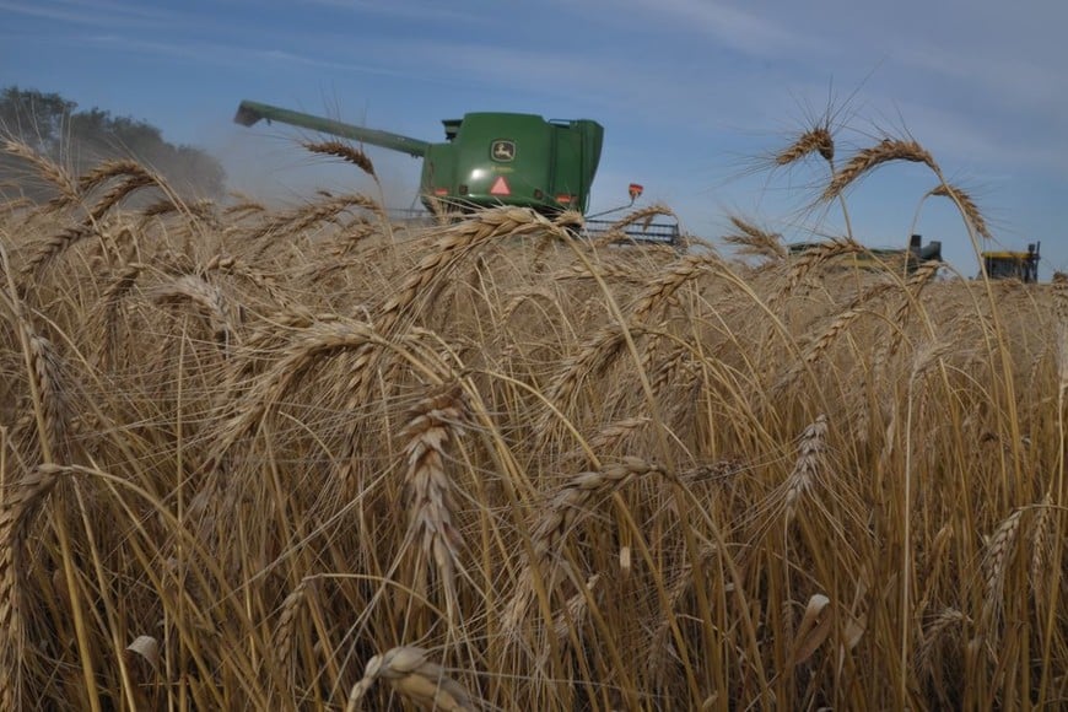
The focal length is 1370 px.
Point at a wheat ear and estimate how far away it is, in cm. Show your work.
Pixel: (433, 485)
Edge pixels: (431, 397), (451, 610)
Size in the image = √((451 − 431)² + (610 − 397)²) = 214 px
Actual size ≈ 9.5 cm
Distance from the camera = focal length × actual size / size in the image = 1370 × 9.5 / 214 = 60.8 cm
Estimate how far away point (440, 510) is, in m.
0.60
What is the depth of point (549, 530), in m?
0.68
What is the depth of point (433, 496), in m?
0.60
